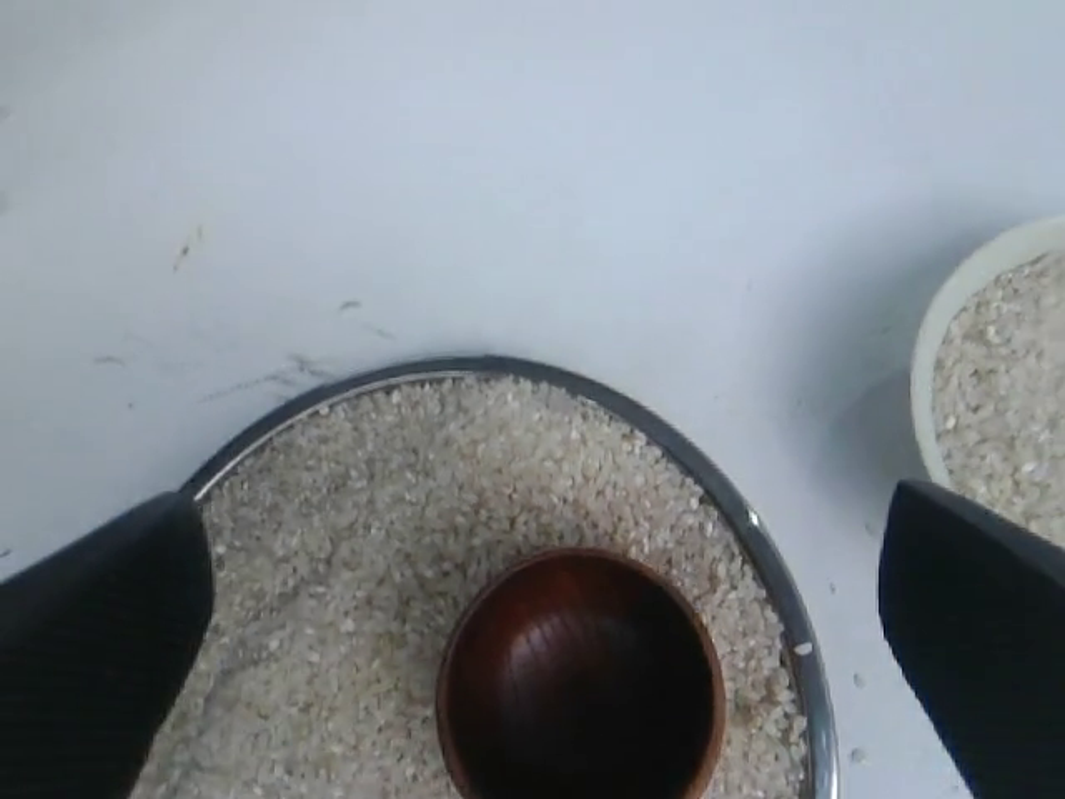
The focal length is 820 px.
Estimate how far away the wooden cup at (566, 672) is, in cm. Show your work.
Actual size: about 7.4 cm
Edge pixels: (440, 672), (721, 672)
Apparent size = 721 - 440 = 281 px
Distance = focal length * actual size / apparent size = 820 * 7.4 / 281 = 21.6 cm
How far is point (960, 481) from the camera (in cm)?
23.2
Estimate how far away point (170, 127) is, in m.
0.402
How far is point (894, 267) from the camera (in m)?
0.311
